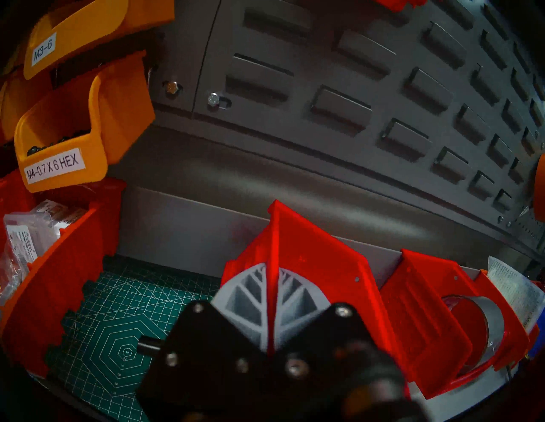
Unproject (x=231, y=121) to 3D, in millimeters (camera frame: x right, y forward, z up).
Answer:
(-34, 169, 76)

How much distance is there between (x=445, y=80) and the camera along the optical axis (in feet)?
0.497

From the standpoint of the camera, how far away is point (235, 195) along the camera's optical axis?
0.701 feet

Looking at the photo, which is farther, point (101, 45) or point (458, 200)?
point (458, 200)

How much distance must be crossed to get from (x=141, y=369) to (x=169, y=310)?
0.077 metres

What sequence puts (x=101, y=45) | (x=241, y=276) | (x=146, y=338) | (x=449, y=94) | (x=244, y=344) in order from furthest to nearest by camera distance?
(x=146, y=338) > (x=449, y=94) > (x=101, y=45) > (x=241, y=276) > (x=244, y=344)

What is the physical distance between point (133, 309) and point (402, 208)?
399mm

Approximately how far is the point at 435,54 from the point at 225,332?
0.249 m

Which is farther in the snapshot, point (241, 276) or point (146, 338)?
point (146, 338)

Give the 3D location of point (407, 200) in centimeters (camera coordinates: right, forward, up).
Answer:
(15.1, 22.0, 1.3)

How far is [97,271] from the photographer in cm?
14.9

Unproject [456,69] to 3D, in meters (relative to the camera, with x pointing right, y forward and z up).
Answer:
(0.172, 0.145, 0.133)

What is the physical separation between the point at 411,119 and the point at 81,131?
0.287 metres

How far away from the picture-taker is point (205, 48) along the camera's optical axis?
0.456ft

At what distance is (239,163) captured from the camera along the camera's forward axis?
198 mm

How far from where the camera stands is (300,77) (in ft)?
0.497

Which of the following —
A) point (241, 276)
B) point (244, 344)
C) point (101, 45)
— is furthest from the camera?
point (101, 45)

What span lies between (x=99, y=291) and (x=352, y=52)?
1.179ft

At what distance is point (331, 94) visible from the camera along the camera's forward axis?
0.155 meters

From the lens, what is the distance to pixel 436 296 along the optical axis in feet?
0.525

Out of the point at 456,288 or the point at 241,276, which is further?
the point at 456,288

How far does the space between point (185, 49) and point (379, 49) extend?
0.150 meters

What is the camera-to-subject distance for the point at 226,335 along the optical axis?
0.065 meters
